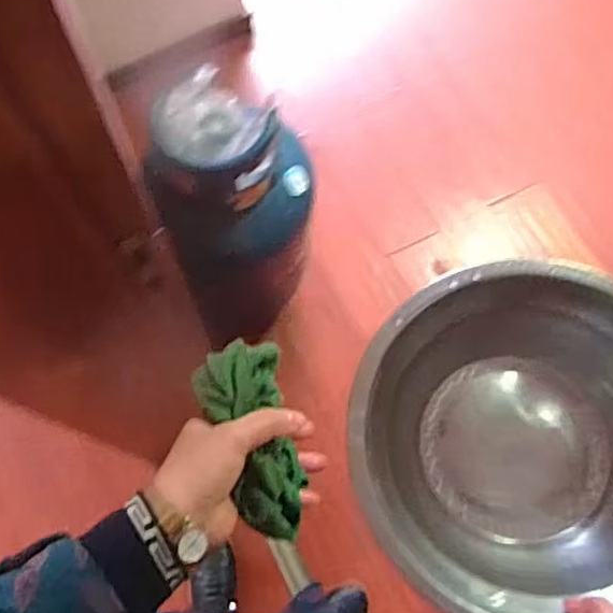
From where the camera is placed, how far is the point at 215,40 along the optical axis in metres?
1.491

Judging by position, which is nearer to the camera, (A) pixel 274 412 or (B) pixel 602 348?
(A) pixel 274 412

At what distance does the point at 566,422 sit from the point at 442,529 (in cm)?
13.9

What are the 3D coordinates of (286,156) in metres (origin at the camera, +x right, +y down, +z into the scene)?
(-0.033, -0.230, 1.011)

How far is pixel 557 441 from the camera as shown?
571 mm

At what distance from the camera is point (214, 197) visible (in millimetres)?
935

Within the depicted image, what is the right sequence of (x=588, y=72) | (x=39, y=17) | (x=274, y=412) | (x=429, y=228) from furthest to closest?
1. (x=588, y=72)
2. (x=429, y=228)
3. (x=274, y=412)
4. (x=39, y=17)

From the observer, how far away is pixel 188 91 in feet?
2.891

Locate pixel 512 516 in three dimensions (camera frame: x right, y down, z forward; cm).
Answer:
(16.3, 16.9, 55.3)

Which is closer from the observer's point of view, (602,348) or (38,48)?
(38,48)

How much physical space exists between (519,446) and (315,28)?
4.311 ft

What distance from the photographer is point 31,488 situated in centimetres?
133.5

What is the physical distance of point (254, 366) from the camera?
48.3 centimetres

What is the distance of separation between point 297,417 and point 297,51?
1.321 metres

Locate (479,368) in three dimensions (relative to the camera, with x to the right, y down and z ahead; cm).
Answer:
(14.6, 5.2, 58.4)

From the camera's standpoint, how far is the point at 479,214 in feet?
4.867

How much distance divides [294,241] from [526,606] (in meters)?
0.708

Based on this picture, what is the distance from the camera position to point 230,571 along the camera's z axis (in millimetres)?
1228

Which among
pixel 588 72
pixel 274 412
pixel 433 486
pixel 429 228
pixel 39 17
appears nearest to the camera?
pixel 39 17

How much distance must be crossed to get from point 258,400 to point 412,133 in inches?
47.72

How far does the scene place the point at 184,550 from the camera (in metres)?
0.398

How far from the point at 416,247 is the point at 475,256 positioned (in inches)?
4.90

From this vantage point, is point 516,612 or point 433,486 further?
point 433,486
